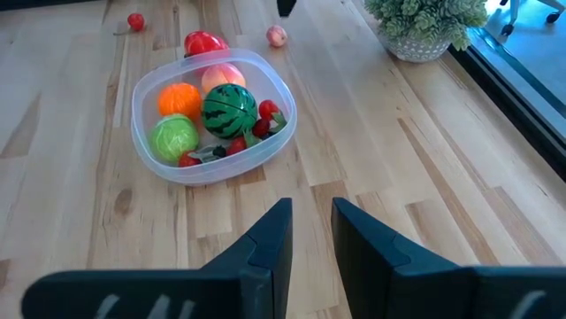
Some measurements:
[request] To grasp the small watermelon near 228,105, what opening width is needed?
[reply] Around 5.6 cm.
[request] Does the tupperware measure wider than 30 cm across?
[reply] No.
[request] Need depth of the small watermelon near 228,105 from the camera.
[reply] Around 29.3 cm.
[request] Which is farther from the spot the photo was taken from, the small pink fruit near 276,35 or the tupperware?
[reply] The small pink fruit.
